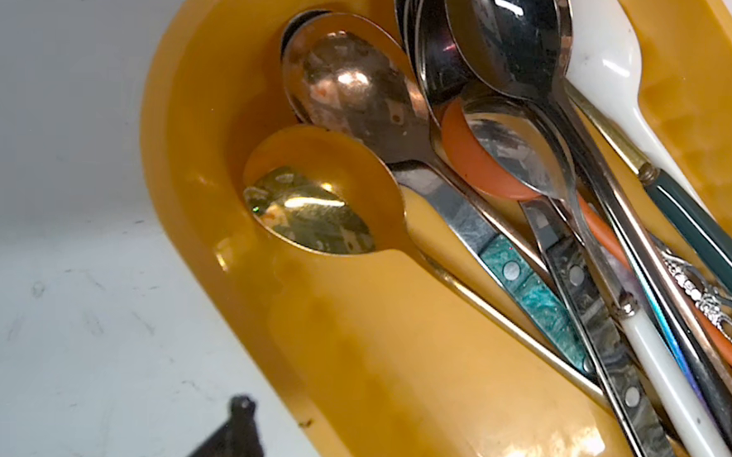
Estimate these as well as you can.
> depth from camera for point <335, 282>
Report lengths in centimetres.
21.2
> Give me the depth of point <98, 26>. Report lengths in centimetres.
20.8
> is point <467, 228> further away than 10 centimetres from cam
yep
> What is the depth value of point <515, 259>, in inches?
8.0
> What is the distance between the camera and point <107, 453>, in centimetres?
21.6
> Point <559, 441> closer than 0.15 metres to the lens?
nope
